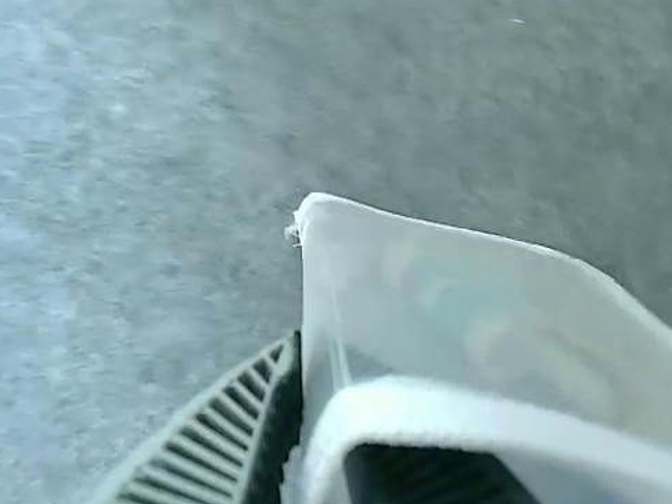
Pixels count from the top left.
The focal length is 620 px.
Question: Depth to the translucent white pouch at pixel (510, 337), please. Reply in plain English.
Answer: It's 9.7 inches away.

Question: Which one's nearer, point (505, 101) or point (347, 299)? Reply in plain English.
Answer: Going with point (347, 299).

Question: Please estimate how far point (347, 299) lies from point (553, 349). Reply in plain English.
Answer: Close to 3.4 inches.

Question: Compare the depth of point (553, 349) and point (559, 24); which is closer to the camera? Reply in plain English.
Answer: Point (553, 349) is the nearer one.

Question: What depth would a depth sensor at the camera report for point (589, 393)? Reply in plain English.
Answer: Around 9.4 inches.

Question: What is the distance between the camera and point (105, 342)? Reply in plain English.
Answer: The camera is 10.3 inches from point (105, 342).

Question: Work out how far point (142, 100) is from the camera's viewpoint. Reply in plain English.
Answer: I'd say 11.4 inches.

Question: I'm wondering how far point (589, 393) is from the translucent white pouch at pixel (510, 337). Reply in plain English.
Answer: 1.5 inches or so.

